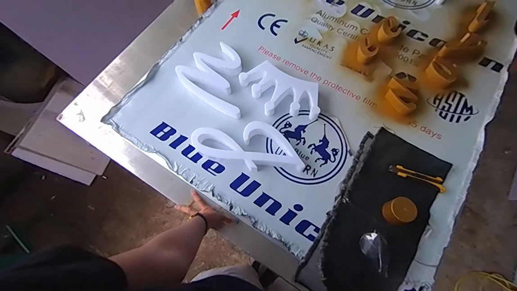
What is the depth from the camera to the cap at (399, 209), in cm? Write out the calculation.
Edges: (381, 210), (417, 210)
Real size across the line of sight ≈ 9.4 cm
Size in the image = 417 - 381 = 36 px
Focal length ≈ 250 px
Depth = focal length × real size / size in the image = 250 × 9.4 / 36 = 65.3 cm
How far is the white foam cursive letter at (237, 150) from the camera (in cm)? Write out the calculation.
Edges: (191, 145), (292, 146)
Real size across the line of sight ≈ 30.4 cm
Size in the image = √((292 - 191)² + (146 - 145)²) = 101 px
Depth = focal length × real size / size in the image = 250 × 30.4 / 101 = 75.2 cm
